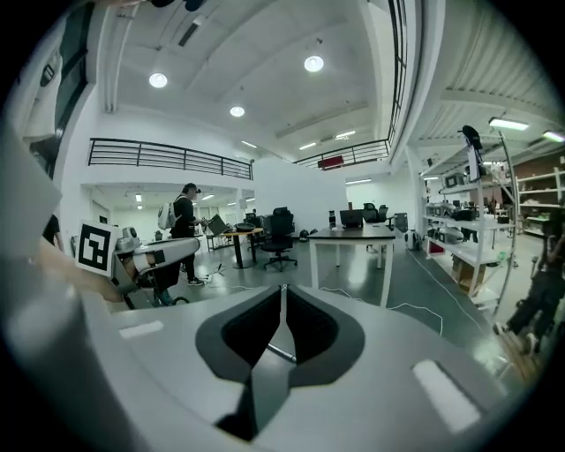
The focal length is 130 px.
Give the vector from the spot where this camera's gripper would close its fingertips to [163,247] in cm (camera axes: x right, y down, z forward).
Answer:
(-16.8, -1.5, 4.9)

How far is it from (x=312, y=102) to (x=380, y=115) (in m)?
2.947

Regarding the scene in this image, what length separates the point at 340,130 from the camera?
646.3cm

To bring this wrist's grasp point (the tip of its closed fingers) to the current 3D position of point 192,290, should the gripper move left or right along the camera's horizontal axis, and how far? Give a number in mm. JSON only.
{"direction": "left", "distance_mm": 1369}

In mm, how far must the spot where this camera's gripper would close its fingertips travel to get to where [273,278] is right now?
2096

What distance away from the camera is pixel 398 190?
460.0 cm

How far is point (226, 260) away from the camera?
10.275 ft

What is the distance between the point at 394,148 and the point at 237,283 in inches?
197.88

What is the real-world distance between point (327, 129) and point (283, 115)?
2.691 meters

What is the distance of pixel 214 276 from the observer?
7.184ft

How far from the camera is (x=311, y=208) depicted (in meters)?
4.495

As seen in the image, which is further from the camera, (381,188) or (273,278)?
(381,188)

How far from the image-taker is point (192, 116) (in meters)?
3.906

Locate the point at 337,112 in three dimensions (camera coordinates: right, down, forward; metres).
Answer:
(2.634, -5.295, 5.100)

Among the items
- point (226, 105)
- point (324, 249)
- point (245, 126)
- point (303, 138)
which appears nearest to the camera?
point (324, 249)

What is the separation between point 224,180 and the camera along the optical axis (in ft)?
15.804

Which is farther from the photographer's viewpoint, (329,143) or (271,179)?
(329,143)

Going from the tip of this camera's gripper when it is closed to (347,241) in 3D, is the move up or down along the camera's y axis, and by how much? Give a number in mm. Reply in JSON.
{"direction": "down", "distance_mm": 118}

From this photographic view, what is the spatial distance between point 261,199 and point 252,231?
3373 millimetres

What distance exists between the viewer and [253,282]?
1932 millimetres

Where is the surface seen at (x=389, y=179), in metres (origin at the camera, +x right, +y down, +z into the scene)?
(4.627, -1.841, 4.737)

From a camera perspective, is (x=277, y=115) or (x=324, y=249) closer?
(x=324, y=249)

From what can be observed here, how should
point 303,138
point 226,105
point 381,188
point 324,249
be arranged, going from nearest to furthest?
point 324,249 → point 226,105 → point 381,188 → point 303,138

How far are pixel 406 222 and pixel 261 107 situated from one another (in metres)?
8.067

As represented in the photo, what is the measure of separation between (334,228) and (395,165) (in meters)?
4.218

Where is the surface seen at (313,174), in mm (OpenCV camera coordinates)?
(1055, -1640, 4371)

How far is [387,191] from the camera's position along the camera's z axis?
483.2 centimetres
